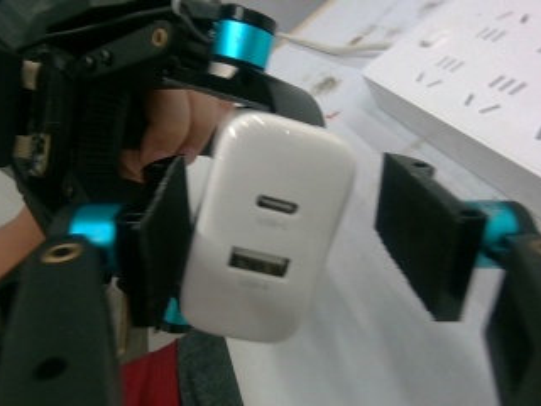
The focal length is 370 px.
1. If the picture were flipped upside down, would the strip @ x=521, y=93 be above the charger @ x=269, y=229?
no
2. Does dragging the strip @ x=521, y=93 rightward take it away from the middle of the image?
yes
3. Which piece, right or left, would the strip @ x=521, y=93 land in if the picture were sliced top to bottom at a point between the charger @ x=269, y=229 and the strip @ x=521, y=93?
right
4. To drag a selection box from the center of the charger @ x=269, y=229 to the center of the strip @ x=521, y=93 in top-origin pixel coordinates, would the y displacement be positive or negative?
negative
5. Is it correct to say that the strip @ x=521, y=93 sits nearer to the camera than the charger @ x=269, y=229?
no
